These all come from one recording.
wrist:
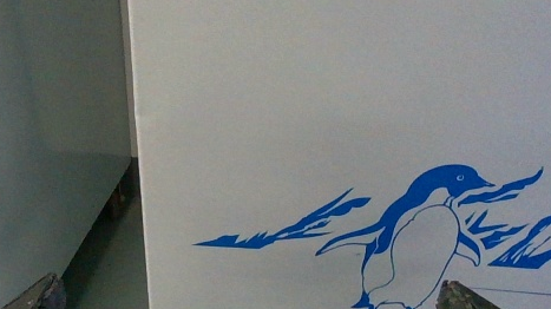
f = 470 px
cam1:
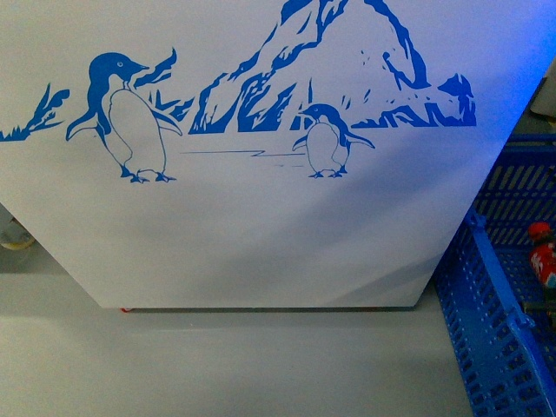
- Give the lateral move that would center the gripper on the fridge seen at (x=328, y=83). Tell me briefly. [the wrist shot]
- Maybe 5.0 centimetres to the right.
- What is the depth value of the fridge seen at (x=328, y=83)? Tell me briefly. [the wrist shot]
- It's roughly 23.1 centimetres from the lens.
